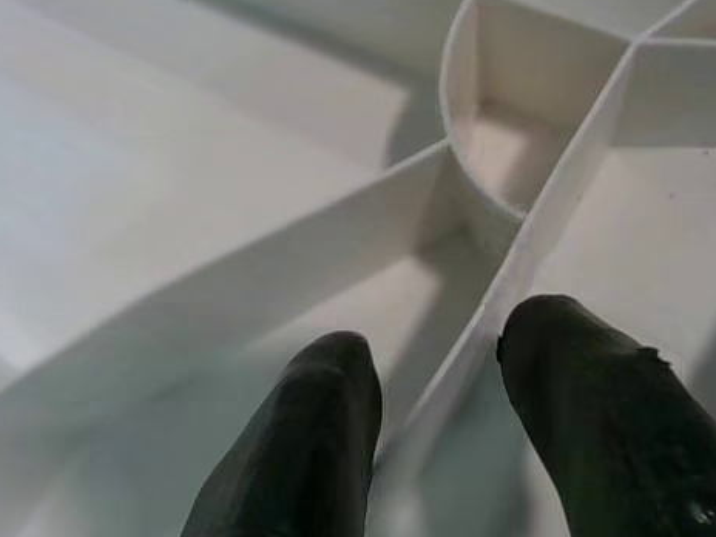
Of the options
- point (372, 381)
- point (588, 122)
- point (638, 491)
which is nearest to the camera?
point (638, 491)

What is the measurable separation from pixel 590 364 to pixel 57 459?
0.11m

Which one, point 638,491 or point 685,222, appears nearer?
point 638,491

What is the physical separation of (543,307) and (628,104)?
0.07 meters

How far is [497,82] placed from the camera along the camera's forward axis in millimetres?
155

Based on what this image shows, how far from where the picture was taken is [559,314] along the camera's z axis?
0.09 metres

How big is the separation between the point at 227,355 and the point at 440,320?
48 mm

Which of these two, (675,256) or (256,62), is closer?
(675,256)

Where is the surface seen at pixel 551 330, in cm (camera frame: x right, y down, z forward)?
(2.7, 0.9, 8.5)

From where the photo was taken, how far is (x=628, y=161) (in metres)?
0.14

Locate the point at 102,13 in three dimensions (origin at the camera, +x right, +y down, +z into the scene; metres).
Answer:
(-0.087, -0.087, 0.217)

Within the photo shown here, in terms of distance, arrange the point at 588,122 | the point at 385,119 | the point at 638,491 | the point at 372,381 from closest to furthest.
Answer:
the point at 638,491 → the point at 372,381 → the point at 588,122 → the point at 385,119

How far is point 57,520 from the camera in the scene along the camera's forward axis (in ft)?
0.43

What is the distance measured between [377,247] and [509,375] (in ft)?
0.17

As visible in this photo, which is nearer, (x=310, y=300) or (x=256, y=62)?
(x=310, y=300)

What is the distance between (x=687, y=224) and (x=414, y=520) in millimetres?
84

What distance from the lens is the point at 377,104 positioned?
0.17 metres

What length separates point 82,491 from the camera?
134mm

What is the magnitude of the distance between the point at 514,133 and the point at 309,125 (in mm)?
57

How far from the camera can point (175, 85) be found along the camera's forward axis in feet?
0.64

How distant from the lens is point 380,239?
140 mm

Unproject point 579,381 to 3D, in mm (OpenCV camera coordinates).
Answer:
(27, 14, 74)

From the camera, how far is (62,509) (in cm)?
13.3
